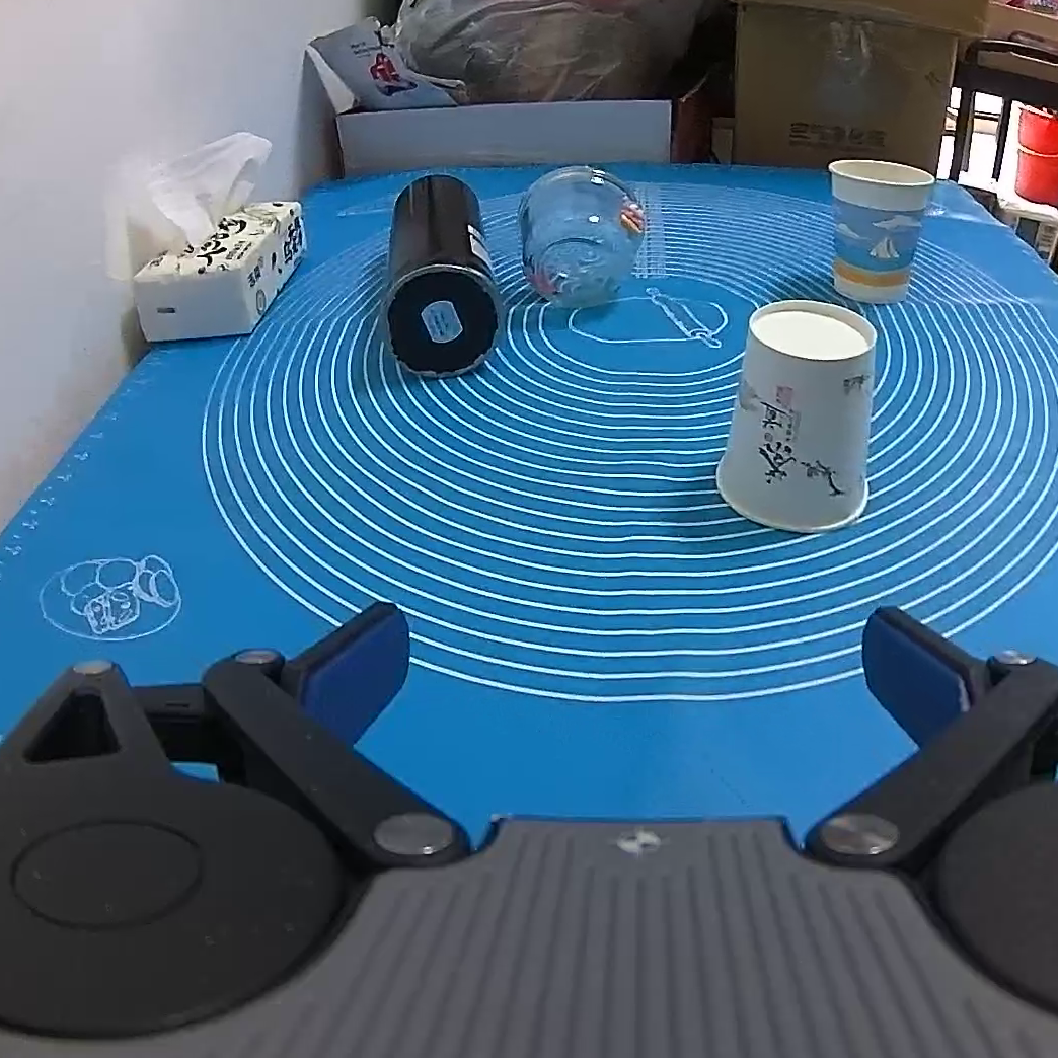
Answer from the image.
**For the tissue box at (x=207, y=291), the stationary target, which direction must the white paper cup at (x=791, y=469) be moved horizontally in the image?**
Left

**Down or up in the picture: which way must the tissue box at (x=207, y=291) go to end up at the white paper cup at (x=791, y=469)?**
Down

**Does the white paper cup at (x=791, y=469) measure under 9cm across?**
Yes

